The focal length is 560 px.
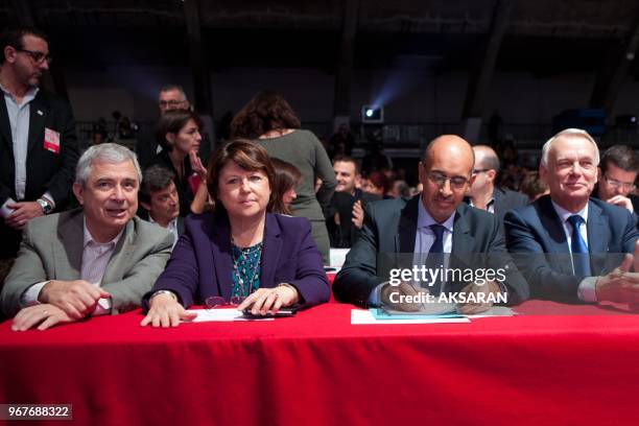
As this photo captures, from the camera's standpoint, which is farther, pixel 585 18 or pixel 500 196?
pixel 585 18

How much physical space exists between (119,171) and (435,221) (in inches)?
44.4

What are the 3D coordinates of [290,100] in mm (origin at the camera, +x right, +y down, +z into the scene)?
(-980, -3832, 19094)

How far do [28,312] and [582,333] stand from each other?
1.38 m

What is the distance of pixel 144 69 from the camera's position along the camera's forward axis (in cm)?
1870

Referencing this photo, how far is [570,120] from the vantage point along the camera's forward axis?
17062mm

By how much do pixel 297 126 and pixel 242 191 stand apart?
1.38m

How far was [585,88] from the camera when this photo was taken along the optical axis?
1997 centimetres

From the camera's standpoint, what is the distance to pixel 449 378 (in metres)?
1.30

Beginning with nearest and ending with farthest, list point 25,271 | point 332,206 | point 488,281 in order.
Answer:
point 488,281 < point 25,271 < point 332,206

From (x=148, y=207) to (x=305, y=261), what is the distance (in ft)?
5.09

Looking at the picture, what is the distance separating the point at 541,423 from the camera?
1.29 meters

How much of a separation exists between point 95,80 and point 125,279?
1873 centimetres

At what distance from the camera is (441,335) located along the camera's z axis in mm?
1307

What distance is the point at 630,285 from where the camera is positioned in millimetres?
1517

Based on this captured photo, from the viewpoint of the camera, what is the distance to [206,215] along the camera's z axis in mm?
1998

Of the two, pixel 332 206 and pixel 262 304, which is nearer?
pixel 262 304

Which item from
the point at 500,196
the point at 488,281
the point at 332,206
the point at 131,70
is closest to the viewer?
the point at 488,281

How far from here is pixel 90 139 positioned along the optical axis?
16953mm

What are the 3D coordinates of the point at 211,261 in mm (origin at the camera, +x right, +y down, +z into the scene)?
(-363, 163, 1878)

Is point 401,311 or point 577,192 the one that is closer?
point 401,311

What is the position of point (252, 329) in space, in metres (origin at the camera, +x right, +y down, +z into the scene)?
(-0.17, 0.29, 1.37)

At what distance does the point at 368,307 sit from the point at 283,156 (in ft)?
5.07
